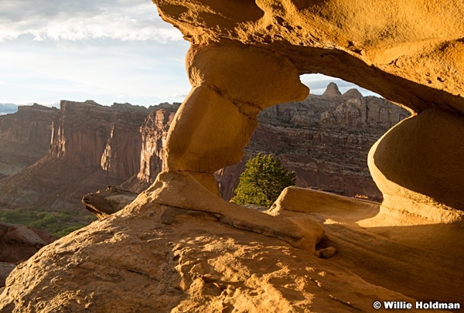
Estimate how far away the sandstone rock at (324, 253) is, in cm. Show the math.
Opposite edges: (316, 254), (336, 249)
Physical span ≈ 35.0 cm
Apparent span = √((336 − 316)² + (254 − 249)²) = 21 px
Focal length ≈ 380 px
Depth = focal length × physical span / apparent span = 380 × 35.0 / 21 = 633.3 cm
